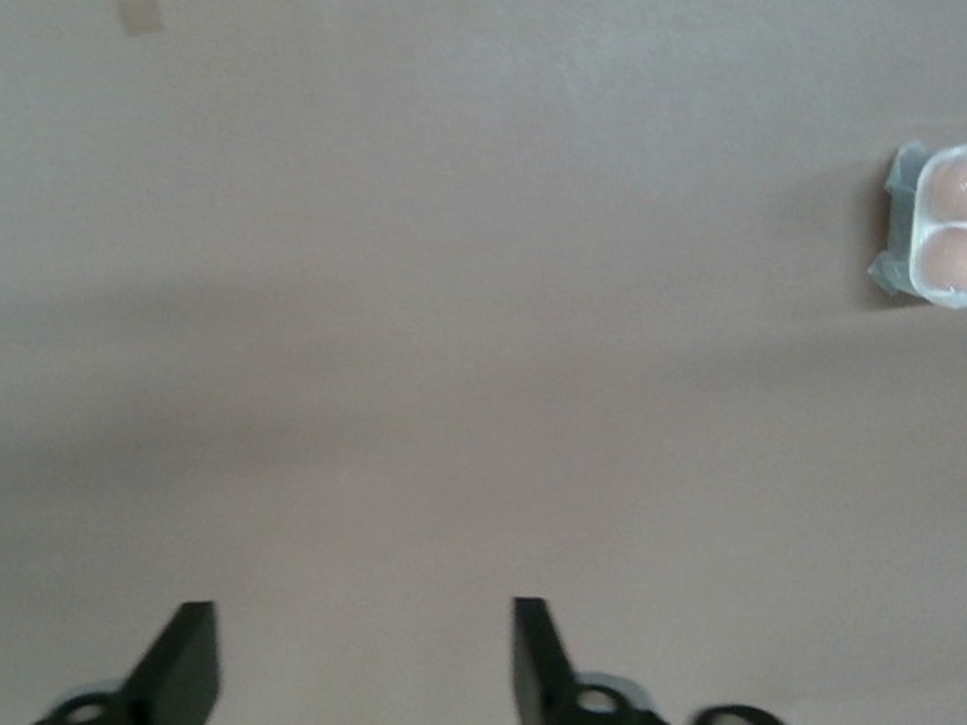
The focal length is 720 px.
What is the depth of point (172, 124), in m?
0.445
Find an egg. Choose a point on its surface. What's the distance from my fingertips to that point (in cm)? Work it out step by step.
Where the fingertips would meet: at (365, 630), depth: about 16.4 cm
Egg: at (962, 185), depth: about 43.7 cm
Forward = object depth - fingertip depth = 43.7 - 16.4 = 27.3 cm
Right of the fingertips: about 35.0 cm
Down from the fingertips: about -16.9 cm
Distance = sqrt(forward^2 + right^2 + down^2) = sqrt(27.3^2 + 35.0^2 + (-16.9)^2) = 47.5 cm
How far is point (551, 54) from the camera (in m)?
0.449
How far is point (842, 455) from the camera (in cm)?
54.2
